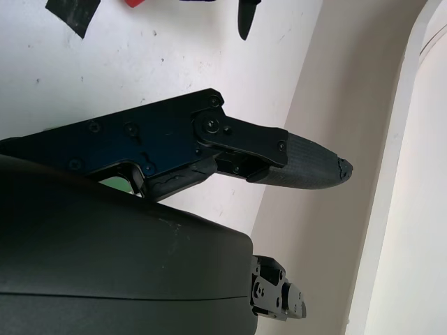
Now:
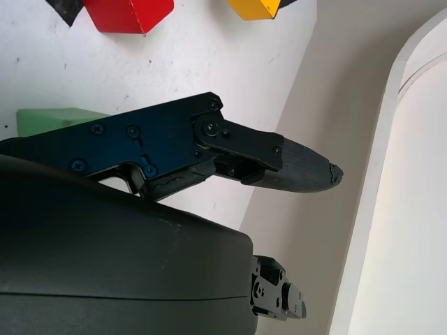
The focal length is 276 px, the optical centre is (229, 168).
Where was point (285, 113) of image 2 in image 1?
[298, 90]
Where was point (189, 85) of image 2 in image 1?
[202, 77]
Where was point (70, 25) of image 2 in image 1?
[82, 37]
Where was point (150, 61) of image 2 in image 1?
[162, 60]
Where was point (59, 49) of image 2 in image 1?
[74, 64]
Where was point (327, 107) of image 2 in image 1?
[341, 80]
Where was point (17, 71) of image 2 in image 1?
[38, 93]
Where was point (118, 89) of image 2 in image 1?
[134, 93]
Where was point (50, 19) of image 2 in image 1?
[63, 34]
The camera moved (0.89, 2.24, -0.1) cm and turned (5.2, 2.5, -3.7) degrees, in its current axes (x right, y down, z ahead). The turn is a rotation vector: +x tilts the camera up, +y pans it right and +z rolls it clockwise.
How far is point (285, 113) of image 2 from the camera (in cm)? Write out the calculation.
Same point in image 1: (298, 90)
Lens distortion: small
With the camera's turn undone = (298, 90) rotated by (-5.2, -2.5, 3.7) degrees = (288, 121)
Parallax in y = 121 − 113 = 8 px, too small to triangulate
Depth by eye ≈ 79.6 cm
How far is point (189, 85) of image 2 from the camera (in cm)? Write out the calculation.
Same point in image 1: (202, 77)
Lens distortion: small
With the camera's turn undone = (202, 77) rotated by (-5.2, -2.5, 3.7) degrees = (196, 102)
Parallax in y = 102 − 85 = 17 px
Pixels from centre = 102 − 168 = -66 px
Depth = (focal length × move down − pixels from centre × move ahead) ÷ parallax = (276 × 2.24 − (-66) × (-0.1)) ÷ 17 = (618.24 − 6.6) ÷ 17 = 611.64 ÷ 17 = 36.0 cm
